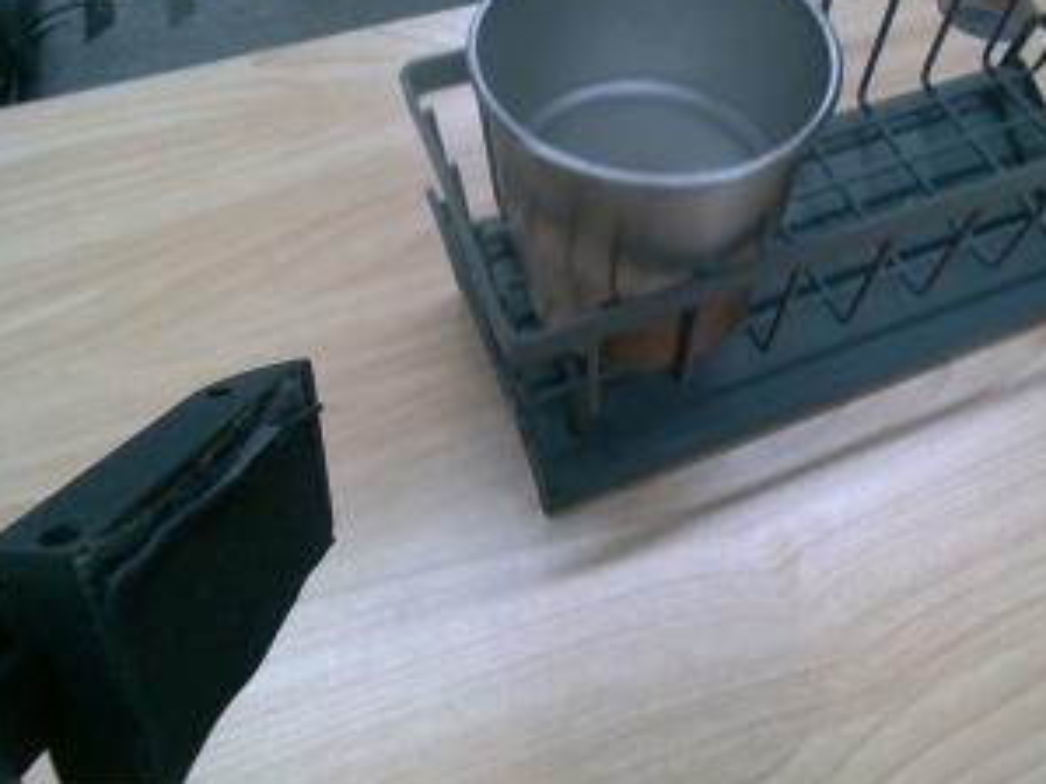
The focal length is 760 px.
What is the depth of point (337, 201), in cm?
30.4
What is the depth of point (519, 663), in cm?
22.3
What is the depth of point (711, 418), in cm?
24.7
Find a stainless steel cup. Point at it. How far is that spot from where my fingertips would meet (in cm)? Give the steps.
Where the fingertips would meet: at (690, 388), depth: about 11.2 cm
Stainless steel cup: at (655, 57), depth: about 20.2 cm
Ahead = object depth - fingertip depth = 20.2 - 11.2 = 9.0 cm
Right of the fingertips: about -0.1 cm
Down from the fingertips: about -8.6 cm
Total distance = sqrt(ahead^2 + right^2 + down^2) = sqrt(9.0^2 + (-0.1)^2 + (-8.6)^2) = 12.4 cm
